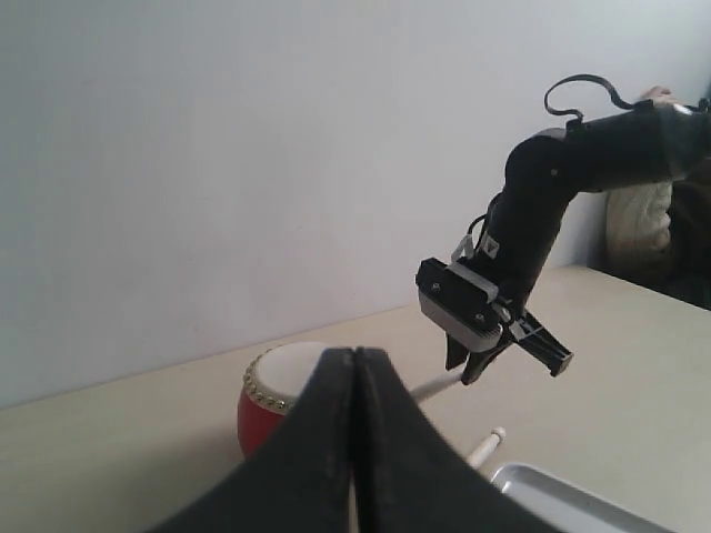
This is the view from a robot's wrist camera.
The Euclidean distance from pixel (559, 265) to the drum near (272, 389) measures twenty-nine inches.
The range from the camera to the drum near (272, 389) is nineteen inches.
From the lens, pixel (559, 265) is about forty-two inches away.
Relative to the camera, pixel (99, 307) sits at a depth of twenty-six inches.
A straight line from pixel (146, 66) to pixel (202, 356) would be fifteen inches long.
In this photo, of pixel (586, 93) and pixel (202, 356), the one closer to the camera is pixel (202, 356).
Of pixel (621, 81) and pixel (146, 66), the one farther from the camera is pixel (621, 81).
